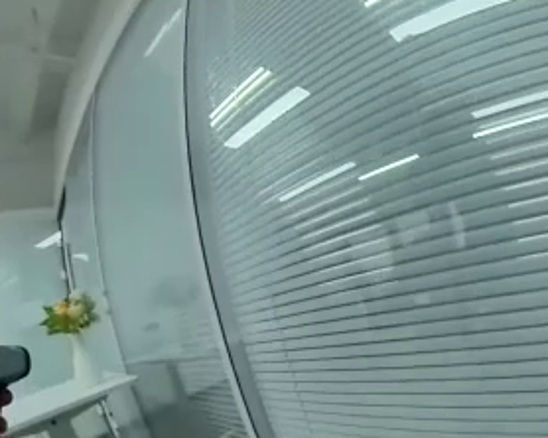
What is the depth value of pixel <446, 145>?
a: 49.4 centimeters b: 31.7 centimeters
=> b
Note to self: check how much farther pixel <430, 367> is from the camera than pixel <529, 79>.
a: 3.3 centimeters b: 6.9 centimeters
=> b
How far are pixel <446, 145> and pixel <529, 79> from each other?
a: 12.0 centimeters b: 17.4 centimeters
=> a
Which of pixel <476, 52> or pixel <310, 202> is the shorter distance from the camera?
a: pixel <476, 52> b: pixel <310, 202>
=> a
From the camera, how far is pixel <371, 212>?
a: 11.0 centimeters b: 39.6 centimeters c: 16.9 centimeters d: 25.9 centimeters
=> b
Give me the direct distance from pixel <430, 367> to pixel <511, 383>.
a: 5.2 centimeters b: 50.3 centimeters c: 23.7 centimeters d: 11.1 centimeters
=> d
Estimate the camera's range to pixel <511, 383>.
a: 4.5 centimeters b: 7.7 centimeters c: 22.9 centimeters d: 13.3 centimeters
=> c
